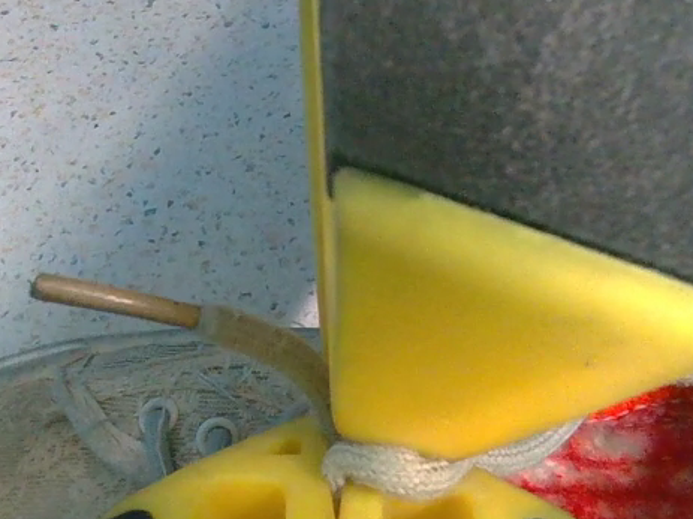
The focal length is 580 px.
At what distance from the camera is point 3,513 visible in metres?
0.130

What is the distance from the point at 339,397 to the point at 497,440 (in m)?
0.017

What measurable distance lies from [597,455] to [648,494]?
0.012 m

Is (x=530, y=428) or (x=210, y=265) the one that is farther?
(x=210, y=265)

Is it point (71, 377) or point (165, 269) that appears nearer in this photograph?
point (71, 377)

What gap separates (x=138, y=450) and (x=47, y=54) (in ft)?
0.691

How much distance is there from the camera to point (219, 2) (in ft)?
0.870

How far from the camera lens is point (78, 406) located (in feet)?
0.430

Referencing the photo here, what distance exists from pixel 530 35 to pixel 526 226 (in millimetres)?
13

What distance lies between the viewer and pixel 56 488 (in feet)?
0.441

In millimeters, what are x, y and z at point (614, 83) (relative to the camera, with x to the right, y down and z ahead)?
(18, -12, 39)

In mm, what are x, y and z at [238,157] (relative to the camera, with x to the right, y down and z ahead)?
(-41, -39, 221)

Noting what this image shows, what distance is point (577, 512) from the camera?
124mm

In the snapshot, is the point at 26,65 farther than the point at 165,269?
Yes

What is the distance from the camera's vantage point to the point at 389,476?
72 mm

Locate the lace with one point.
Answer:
(428, 470)

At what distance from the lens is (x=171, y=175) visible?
0.219 metres

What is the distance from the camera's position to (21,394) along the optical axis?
13.3 cm
